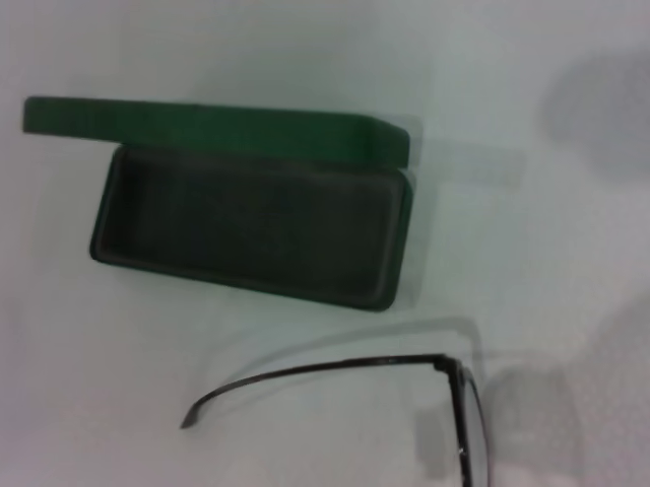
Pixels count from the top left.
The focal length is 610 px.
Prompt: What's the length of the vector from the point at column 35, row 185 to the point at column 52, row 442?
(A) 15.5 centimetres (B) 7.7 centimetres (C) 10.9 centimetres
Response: A

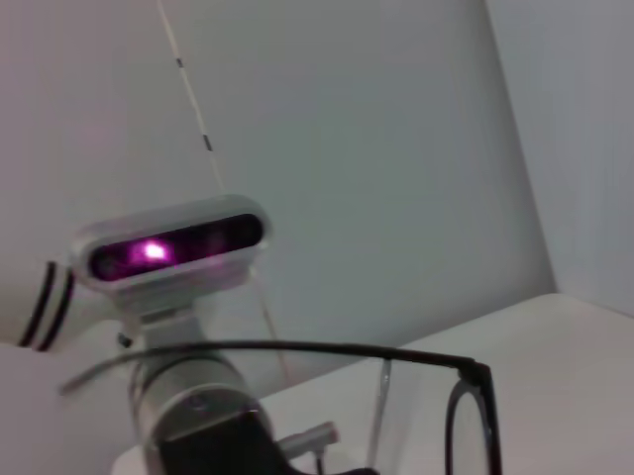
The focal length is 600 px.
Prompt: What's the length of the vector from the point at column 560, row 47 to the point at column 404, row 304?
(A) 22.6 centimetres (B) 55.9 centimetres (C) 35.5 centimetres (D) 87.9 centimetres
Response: C

